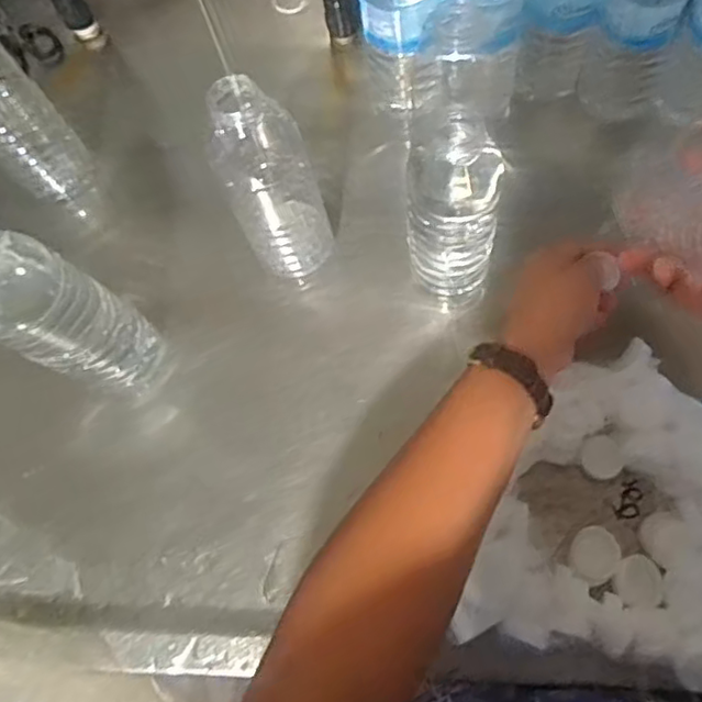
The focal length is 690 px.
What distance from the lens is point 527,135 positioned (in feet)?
1.87

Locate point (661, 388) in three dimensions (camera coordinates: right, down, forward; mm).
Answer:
(220, 26, 468)

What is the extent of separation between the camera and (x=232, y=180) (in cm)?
42.2

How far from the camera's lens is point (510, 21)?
0.47 meters

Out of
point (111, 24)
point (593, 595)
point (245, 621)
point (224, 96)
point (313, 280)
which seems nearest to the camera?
point (224, 96)

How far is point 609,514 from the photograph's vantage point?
48.4cm

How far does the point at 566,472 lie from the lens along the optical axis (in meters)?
0.50

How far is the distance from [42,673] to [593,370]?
16.22 inches

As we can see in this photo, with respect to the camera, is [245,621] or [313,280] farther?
[313,280]

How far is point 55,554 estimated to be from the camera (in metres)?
0.53

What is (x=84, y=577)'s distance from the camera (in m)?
0.52

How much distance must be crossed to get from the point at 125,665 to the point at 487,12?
504 mm

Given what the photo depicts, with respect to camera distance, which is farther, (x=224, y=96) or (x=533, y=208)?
(x=533, y=208)

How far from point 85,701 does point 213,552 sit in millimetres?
110

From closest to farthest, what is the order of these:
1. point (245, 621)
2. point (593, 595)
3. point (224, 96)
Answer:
point (224, 96)
point (593, 595)
point (245, 621)

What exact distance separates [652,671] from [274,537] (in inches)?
10.42

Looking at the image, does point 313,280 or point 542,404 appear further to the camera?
point 313,280

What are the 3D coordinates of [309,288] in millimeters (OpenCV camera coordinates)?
(-33, -55, 584)

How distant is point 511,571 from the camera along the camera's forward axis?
44.8 cm

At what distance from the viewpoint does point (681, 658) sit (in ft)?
1.40

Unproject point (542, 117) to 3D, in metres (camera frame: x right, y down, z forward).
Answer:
(0.169, -0.207, 0.571)

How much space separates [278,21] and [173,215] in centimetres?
22.6

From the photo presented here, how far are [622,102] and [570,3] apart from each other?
0.13 metres
